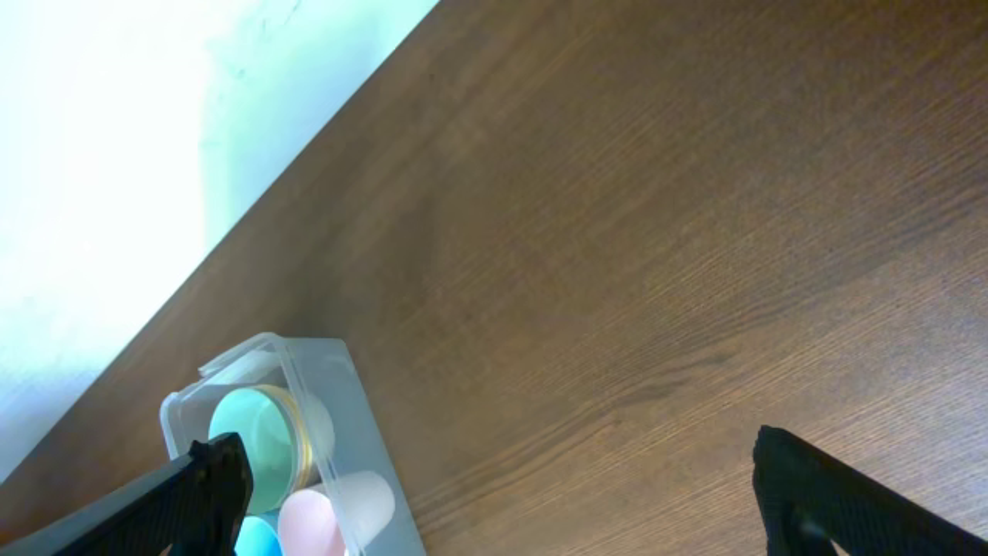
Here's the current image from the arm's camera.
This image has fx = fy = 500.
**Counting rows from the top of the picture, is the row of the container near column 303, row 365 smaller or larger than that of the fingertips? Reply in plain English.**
The row number is smaller for the container near column 303, row 365.

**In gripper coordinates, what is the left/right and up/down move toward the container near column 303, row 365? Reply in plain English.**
Aligning the claw with the container near column 303, row 365 in the gripper frame takes 170 mm left and 189 mm down.

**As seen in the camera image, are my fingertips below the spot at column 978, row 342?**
Yes.

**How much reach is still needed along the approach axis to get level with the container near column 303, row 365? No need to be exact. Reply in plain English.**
The along-axis distance from the fingertips to the container near column 303, row 365 works out to 304 mm.

